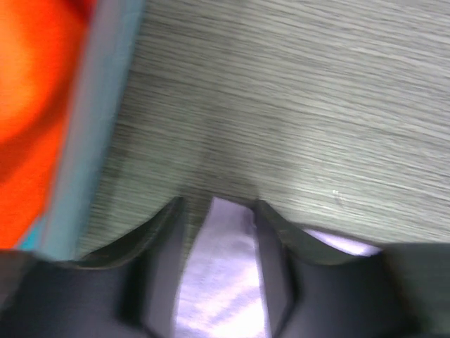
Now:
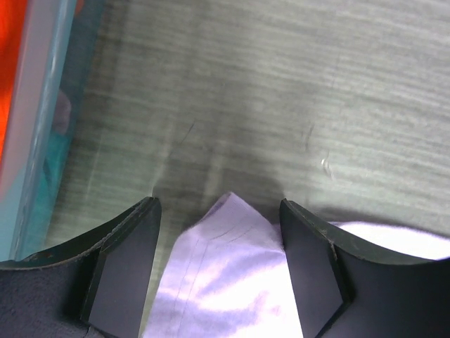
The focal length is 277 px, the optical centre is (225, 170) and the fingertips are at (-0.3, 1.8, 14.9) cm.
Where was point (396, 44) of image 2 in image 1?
[408, 80]
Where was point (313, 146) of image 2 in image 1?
[326, 177]
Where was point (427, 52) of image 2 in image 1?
[440, 88]
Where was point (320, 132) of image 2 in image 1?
[333, 162]
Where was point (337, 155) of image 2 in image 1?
[350, 186]
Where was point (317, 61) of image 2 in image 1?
[332, 95]
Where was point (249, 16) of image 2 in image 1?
[265, 51]
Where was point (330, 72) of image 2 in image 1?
[344, 106]
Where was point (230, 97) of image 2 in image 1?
[246, 128]
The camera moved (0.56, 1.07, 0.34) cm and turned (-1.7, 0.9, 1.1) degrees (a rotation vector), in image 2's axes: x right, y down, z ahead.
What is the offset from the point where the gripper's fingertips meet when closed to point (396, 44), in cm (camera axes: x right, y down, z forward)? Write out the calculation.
Match in image 1: (408, 80)
Lens distortion: small
Without the rotation = (408, 80) rotated by (1.7, -0.9, -1.1) degrees = (402, 68)
Shift in y = 68 - 44 = 24 px
Pixels from centre = 68 - 170 = -102 px
Depth = (focal length × move down - pixels from centre × move ahead) / shift = (277 × 1.07 - (-102) × 0.34) / 24 = (296.39 - (-34.68)) / 24 = 331.07 / 24 = 13.8 cm
Right of the camera = (x - centre x) × depth / focal length = (396 - 225) × 13.8 / 277 = 8.5 cm
Down from the camera = (y - centre y) × depth / focal length = (44 - 170) × 13.8 / 277 = -6.3 cm
From the fingertips = (right, down, depth) - fingertips = (8.5, -6.3, 13.8) - (-0.3, 1.8, 14.9) = (8.8, -8.1, -1.1) cm
Between the fingers? no
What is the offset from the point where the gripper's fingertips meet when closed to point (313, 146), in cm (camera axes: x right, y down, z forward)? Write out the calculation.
Match in image 1: (326, 177)
Lens distortion: small
Without the rotation = (326, 177) rotated by (1.7, -0.9, -1.1) degrees = (321, 167)
Shift in y = 167 - 146 = 21 px
Pixels from centre = 167 - 170 = -3 px
Depth = (focal length × move down - pixels from centre × move ahead) / shift = (277 × 1.07 - (-3) × 0.34) / 21 = (296.39 - (-1.02)) / 21 = 297.41 / 21 = 14.2 cm
Right of the camera = (x - centre x) × depth / focal length = (313 - 225) × 14.2 / 277 = 4.5 cm
Down from the camera = (y - centre y) × depth / focal length = (146 - 170) × 14.2 / 277 = -1.2 cm
From the fingertips = (right, down, depth) - fingertips = (4.5, -1.2, 14.2) - (-0.3, 1.8, 14.9) = (4.8, -3.0, -0.7) cm
Between the fingers? no
